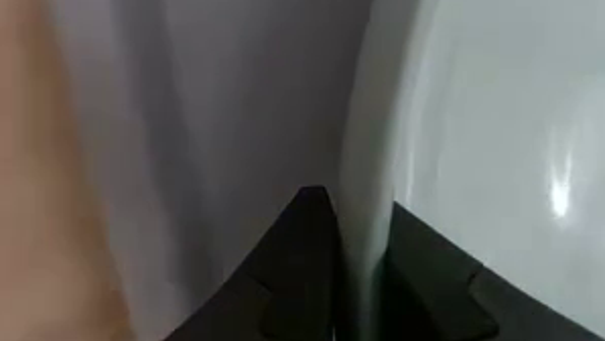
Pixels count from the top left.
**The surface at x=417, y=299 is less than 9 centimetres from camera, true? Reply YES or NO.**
YES.

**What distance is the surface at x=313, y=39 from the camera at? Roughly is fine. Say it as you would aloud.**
Fourteen centimetres.

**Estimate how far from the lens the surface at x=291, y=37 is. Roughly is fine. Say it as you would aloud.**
Fourteen centimetres.

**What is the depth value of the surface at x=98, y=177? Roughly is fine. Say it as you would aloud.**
Twelve centimetres.

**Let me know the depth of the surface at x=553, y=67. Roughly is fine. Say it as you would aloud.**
Fourteen centimetres.

